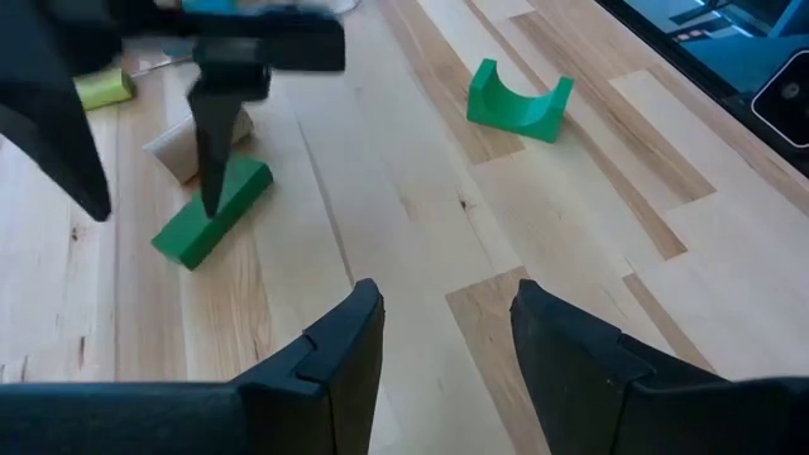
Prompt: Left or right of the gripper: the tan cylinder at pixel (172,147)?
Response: left

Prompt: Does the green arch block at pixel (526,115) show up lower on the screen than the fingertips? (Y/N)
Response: N.

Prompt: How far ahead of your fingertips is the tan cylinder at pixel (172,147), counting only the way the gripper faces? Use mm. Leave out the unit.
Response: 146

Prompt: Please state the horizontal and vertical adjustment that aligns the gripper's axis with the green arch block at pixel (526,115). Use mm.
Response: 66 to the right / 35 up

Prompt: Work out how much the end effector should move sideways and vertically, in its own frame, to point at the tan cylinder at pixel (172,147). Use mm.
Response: 150 to the left / 20 up

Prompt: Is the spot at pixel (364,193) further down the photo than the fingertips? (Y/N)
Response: N.

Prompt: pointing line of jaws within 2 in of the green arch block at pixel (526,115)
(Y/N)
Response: N.

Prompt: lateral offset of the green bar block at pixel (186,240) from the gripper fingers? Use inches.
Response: 5.1 to the left

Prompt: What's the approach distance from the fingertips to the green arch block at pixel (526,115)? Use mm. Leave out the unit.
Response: 180

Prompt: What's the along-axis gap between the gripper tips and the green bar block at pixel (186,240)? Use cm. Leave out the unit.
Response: 10.8

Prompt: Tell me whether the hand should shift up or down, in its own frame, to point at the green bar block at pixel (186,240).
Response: down

